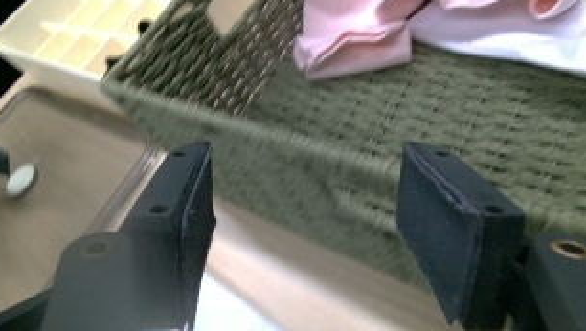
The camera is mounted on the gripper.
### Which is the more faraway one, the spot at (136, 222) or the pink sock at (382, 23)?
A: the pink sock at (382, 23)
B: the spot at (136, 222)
A

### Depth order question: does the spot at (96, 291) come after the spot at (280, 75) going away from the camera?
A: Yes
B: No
B

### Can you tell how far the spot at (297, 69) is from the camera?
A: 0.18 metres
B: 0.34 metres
B

